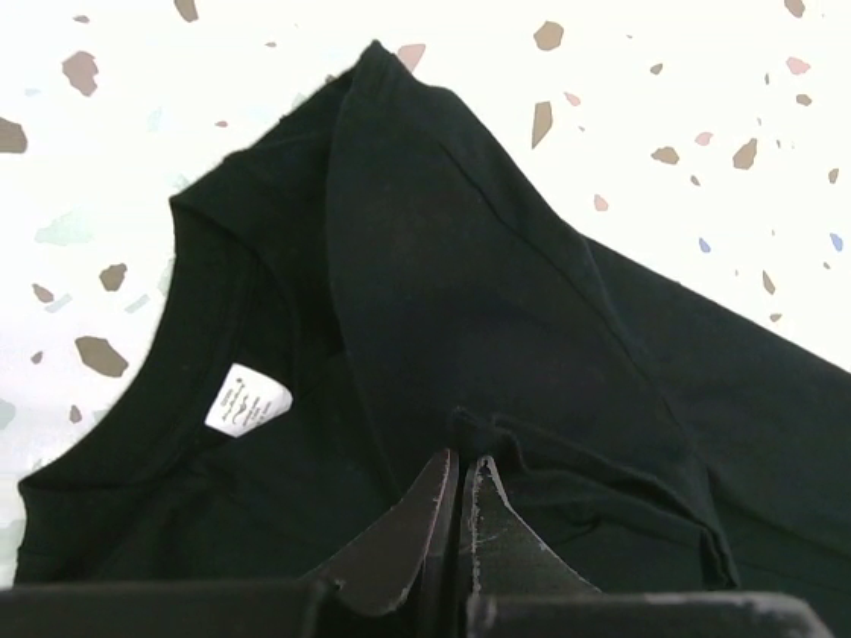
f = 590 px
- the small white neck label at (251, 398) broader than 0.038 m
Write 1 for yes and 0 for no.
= 0
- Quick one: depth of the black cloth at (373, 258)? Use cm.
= 26.9
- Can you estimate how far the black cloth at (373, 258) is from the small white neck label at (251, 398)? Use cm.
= 8.3
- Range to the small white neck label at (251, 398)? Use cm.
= 26.3
